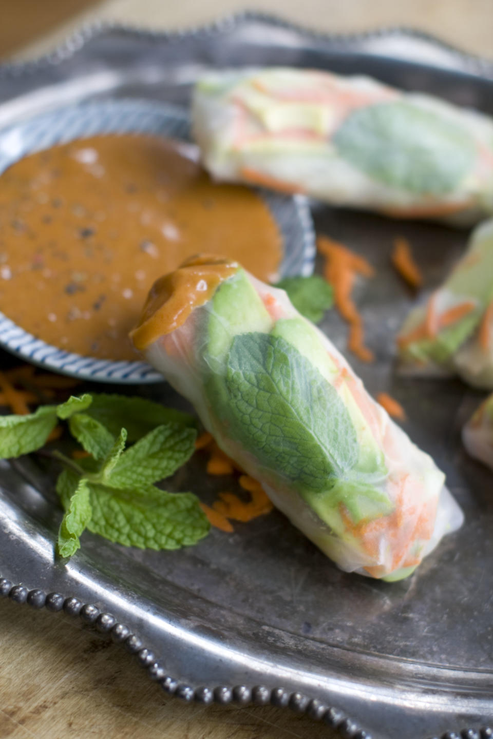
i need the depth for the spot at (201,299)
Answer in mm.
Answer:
289
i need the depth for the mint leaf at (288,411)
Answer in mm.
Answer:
279
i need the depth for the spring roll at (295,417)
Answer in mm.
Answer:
279
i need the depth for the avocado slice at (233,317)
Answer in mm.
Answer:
288
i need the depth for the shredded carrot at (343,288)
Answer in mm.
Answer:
368
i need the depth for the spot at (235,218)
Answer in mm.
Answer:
357
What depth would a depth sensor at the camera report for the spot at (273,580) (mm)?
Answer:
295
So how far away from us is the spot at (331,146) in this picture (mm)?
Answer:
369
